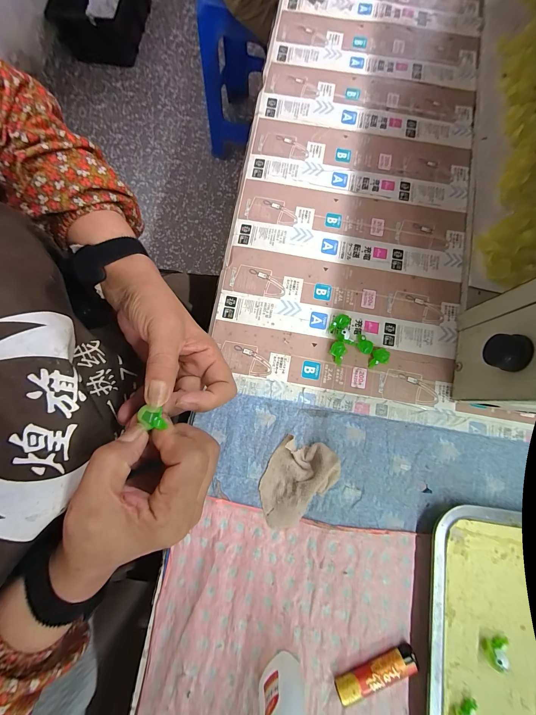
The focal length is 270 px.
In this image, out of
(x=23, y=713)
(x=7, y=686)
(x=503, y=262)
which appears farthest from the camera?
(x=503, y=262)

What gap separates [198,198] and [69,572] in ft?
4.307

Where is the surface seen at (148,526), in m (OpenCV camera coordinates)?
(-0.077, 0.109, 0.176)

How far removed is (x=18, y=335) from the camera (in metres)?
0.173

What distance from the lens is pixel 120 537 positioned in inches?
6.88

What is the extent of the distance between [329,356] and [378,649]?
0.292 m

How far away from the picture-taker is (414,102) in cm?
37.9

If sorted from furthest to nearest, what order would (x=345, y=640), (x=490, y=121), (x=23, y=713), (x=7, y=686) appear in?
1. (x=490, y=121)
2. (x=345, y=640)
3. (x=23, y=713)
4. (x=7, y=686)

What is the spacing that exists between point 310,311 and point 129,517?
259 millimetres

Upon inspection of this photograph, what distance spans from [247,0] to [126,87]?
956mm

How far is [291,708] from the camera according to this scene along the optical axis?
22.4cm

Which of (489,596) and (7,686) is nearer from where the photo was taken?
(7,686)

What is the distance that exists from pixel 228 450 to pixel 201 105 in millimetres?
1651

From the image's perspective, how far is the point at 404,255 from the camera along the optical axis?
1.115 ft

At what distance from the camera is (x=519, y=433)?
30.4 cm

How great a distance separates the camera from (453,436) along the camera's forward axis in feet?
0.987

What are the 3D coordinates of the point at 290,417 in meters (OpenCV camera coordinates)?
(0.025, 0.066, 0.304)

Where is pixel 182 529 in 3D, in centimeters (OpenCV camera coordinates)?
(-5.7, 11.5, 18.2)

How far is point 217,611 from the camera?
0.896ft

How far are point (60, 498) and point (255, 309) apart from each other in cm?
24.4

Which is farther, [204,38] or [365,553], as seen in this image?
[204,38]

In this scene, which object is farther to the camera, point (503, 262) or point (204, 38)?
point (204, 38)

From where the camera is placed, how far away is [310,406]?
1.006ft
